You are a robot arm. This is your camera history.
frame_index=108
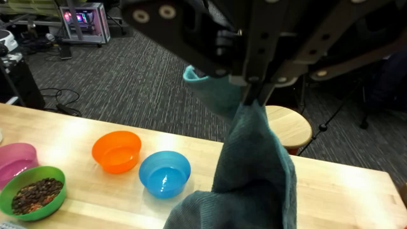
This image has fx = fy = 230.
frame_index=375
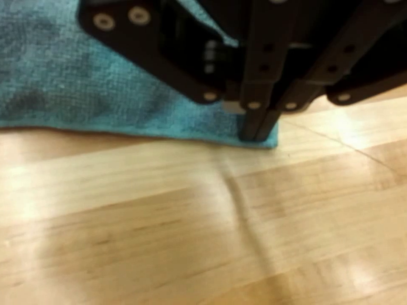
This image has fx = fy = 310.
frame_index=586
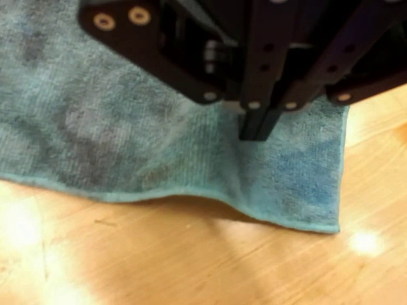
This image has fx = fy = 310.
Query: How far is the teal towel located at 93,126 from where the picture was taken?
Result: 17.0 cm
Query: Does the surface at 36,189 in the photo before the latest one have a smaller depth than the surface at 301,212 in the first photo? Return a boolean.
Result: true
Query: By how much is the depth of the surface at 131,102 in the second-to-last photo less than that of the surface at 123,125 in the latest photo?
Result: 2.7 cm
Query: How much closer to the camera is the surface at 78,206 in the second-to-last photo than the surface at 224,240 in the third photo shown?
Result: 3.2 cm
